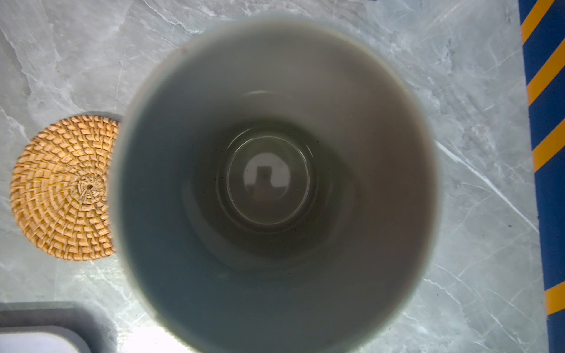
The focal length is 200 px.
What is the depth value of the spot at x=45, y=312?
15.2 centimeters.
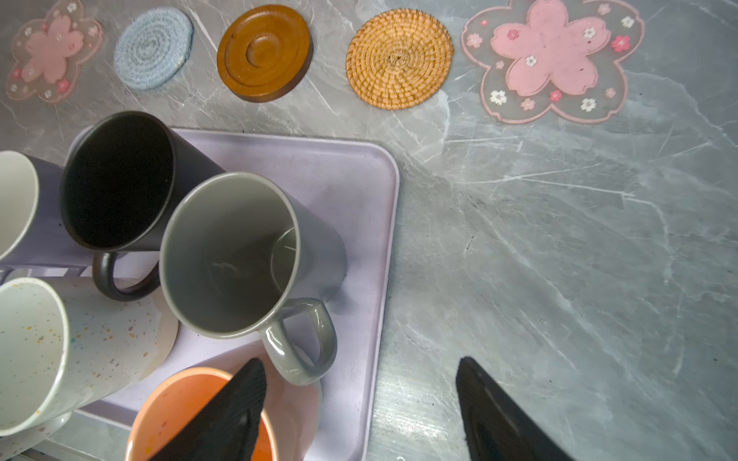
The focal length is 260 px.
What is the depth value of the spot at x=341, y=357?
22.3 centimeters.
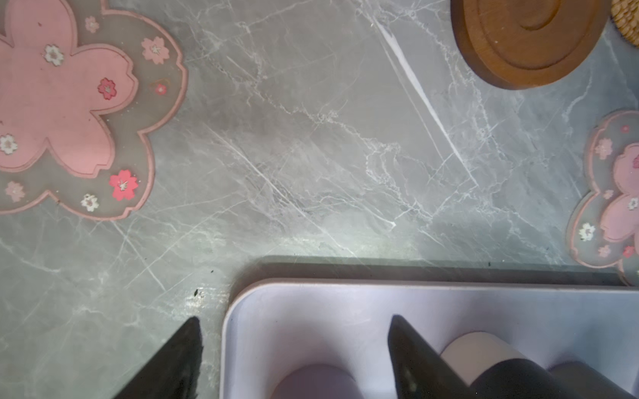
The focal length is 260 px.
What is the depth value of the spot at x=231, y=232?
17.3 centimeters.
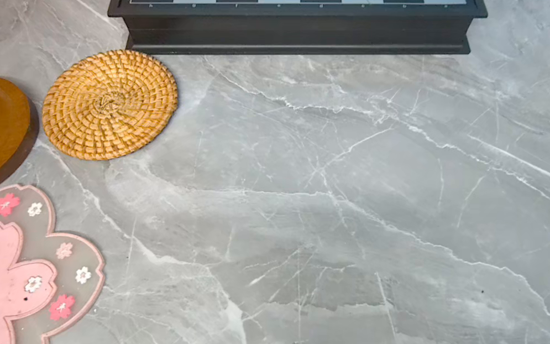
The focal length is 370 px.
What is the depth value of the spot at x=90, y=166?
30.2 centimeters.
